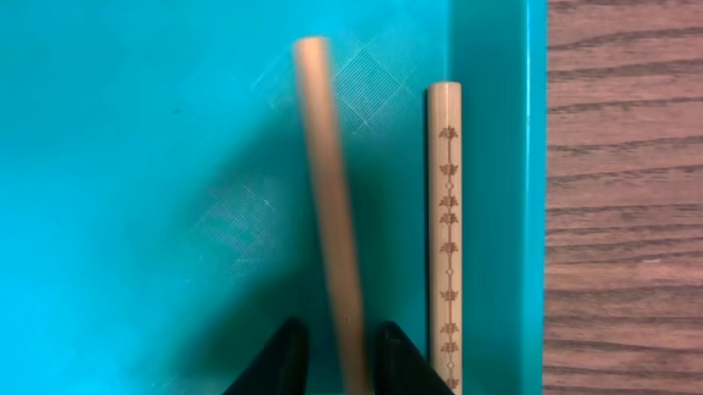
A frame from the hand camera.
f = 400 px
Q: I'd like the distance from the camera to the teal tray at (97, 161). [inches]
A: 3.8 inches
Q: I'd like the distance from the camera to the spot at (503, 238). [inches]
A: 3.6 inches
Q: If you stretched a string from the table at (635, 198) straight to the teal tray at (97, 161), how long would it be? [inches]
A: 5.4 inches
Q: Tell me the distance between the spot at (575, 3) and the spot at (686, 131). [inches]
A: 1.8 inches
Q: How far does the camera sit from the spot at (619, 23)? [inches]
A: 4.0 inches
